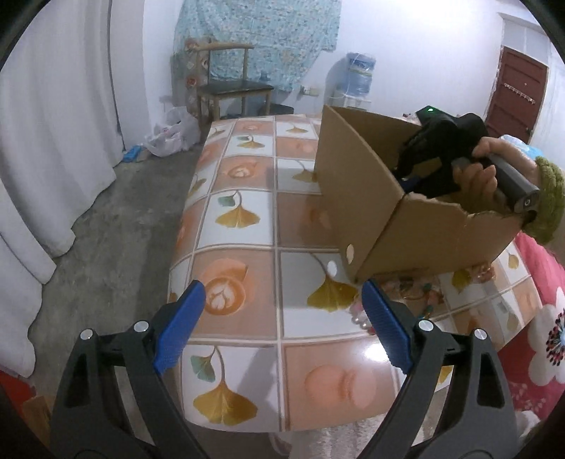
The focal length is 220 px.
Compare the depth of the tile-print table at (247, 226) and the wooden chair at (230, 86). Which is farther? Format: JSON -> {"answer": "wooden chair"}
How much distance separates the camera from the surface at (257, 237) (inches)? Format: JSON -> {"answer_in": 10.1}
If I'm looking through this camera, how far away is the surface at (430, 124) (inches)? Format: JSON -> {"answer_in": 6.9}
What is the range offset of the patterned cloth at (260, 39) behind the surface at (244, 304) (inches)? Format: JSON -> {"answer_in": 43.9}
Length of the straight line joining the patterned cloth at (260, 39) and the wooden chair at (230, 86) (inches)? Format: JSON -> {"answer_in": 27.3}
Measure the tile-print table at (247, 226) to the surface at (430, 124), straight line. (Unit: inches) Format: JSON -> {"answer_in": 9.8}
Give the depth of the surface at (291, 282) relative to the camera. (Unit: inches) Format: JSON -> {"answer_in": 8.7}
